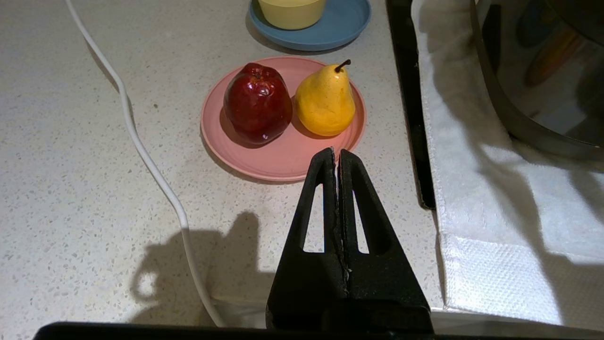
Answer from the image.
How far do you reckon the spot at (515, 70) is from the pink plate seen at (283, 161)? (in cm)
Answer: 26 cm
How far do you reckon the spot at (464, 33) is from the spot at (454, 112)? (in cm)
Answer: 16 cm
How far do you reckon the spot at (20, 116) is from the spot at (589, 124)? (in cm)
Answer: 64 cm
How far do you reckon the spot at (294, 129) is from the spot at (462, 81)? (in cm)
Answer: 25 cm
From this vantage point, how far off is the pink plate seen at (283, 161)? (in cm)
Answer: 36 cm
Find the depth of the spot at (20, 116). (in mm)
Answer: 393 mm
